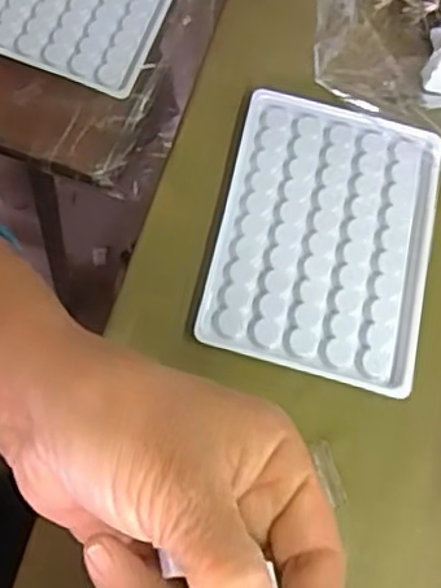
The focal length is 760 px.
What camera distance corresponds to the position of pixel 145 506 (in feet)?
0.761

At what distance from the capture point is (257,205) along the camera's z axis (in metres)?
0.361

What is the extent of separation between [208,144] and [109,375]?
0.164 meters

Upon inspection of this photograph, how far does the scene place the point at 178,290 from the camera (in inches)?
13.65

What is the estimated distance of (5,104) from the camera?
40.9cm

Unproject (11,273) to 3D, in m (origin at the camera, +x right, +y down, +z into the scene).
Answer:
(-0.080, -0.008, 0.288)

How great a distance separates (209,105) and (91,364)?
0.601ft

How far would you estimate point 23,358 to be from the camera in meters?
0.255

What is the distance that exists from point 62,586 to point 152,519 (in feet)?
0.343

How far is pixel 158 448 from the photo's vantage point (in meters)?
0.235

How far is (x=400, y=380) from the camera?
0.346 metres

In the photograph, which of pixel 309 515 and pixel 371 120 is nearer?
pixel 309 515

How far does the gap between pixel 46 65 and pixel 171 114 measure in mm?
74

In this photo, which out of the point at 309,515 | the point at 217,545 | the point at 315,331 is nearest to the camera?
the point at 217,545

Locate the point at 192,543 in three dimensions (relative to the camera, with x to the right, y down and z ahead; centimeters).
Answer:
(-0.9, 6.8, 22.6)

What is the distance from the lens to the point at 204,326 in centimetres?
34.1

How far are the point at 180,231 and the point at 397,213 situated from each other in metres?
0.101

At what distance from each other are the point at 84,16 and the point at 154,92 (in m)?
0.058

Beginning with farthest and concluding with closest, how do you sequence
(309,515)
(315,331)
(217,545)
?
(315,331), (309,515), (217,545)

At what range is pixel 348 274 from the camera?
359 mm

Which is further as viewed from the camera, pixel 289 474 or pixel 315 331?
pixel 315 331

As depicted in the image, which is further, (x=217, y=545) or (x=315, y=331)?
(x=315, y=331)

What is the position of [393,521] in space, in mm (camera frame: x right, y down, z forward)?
(68, 89, 338)
